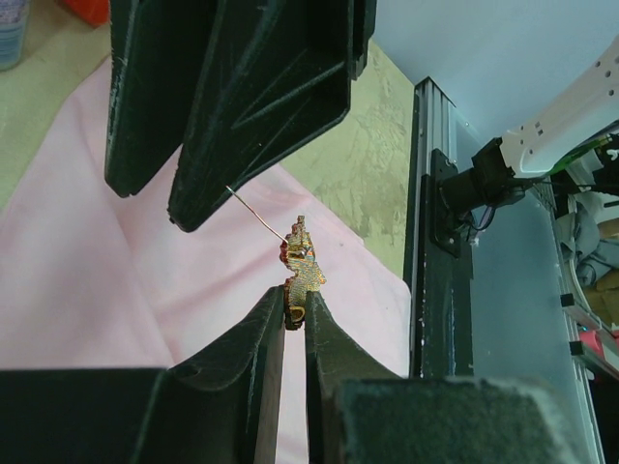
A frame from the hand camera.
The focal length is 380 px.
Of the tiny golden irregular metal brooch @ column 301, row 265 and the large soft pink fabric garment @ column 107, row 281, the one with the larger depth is the large soft pink fabric garment.
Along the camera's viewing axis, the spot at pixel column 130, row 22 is 11.3 cm out.
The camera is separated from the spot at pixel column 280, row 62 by 12.4 cm.
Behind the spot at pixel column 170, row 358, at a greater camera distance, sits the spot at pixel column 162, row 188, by 6.2 cm.
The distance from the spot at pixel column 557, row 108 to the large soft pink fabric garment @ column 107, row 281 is 48.4 cm.
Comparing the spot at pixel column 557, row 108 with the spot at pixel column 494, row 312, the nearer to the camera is the spot at pixel column 557, row 108.
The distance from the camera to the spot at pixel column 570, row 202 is 133.7 cm.
